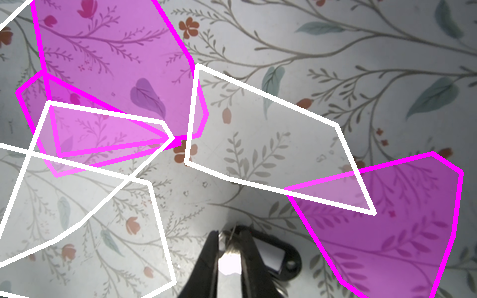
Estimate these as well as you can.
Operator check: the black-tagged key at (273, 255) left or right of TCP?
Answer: right
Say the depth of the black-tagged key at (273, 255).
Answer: about 4.1 inches
